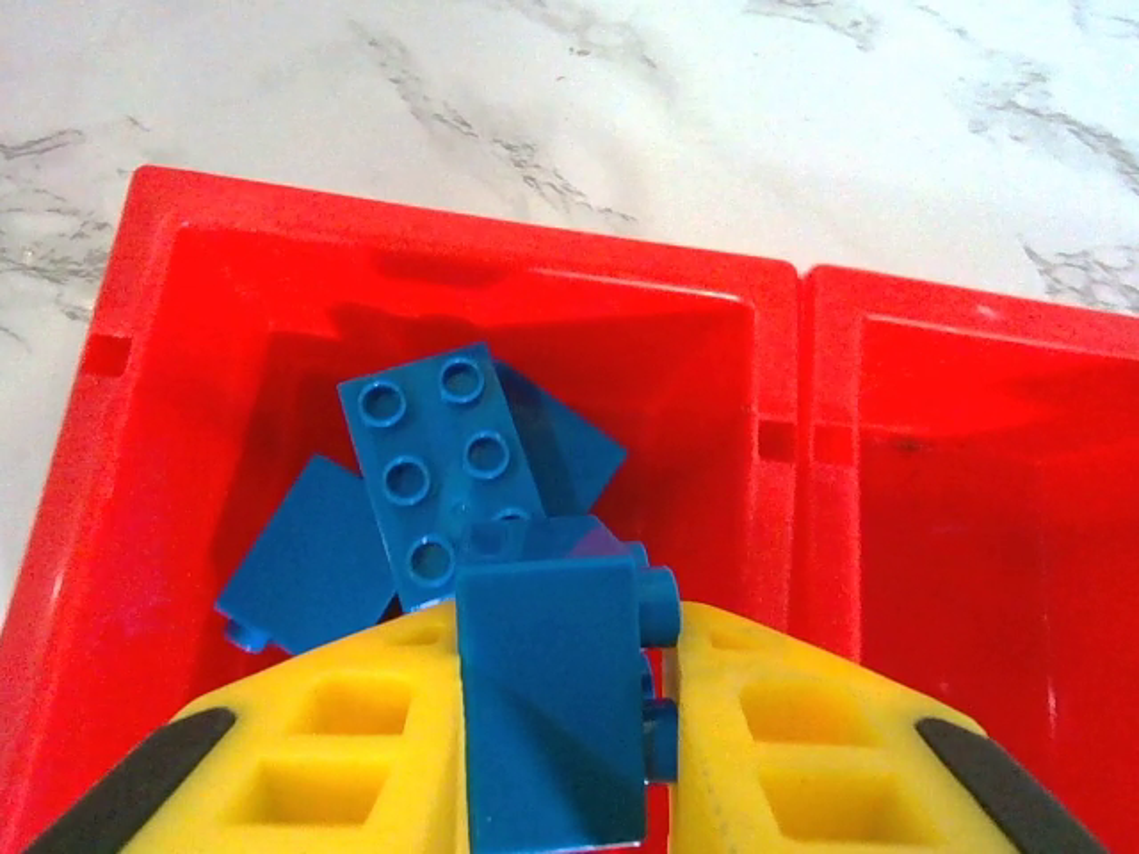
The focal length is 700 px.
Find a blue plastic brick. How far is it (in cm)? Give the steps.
Position in the image: (310, 586)
Opposite edges: (261, 536), (379, 615)
Apparent size = √((379 - 261)² + (615 - 536)²) = 142 px
Actual size ≈ 3.1 cm
Depth = focal length × actual size / apparent size = 700 × 3.1 / 142 = 15.3 cm
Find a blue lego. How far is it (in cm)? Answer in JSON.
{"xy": [575, 461], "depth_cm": 16.0}
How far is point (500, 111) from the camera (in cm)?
21.9
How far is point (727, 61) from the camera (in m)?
0.23
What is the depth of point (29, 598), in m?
0.10
